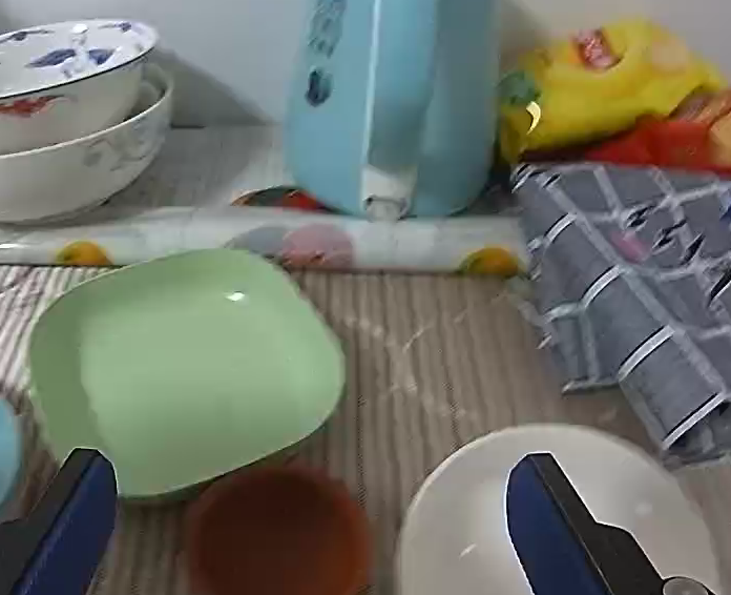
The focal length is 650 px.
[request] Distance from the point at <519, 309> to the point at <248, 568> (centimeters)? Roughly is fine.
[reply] 22 cm
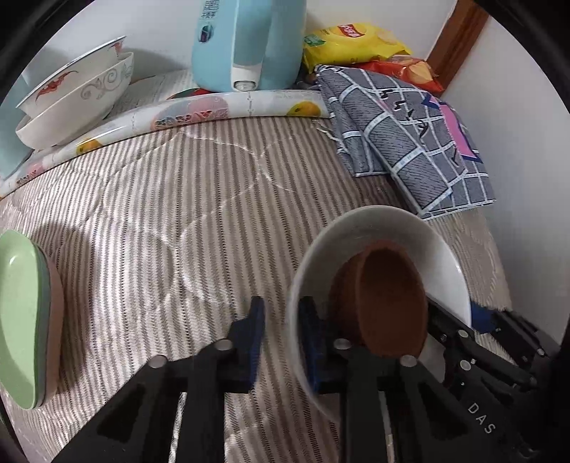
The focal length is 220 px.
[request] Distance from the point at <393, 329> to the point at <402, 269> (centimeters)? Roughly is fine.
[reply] 4 cm
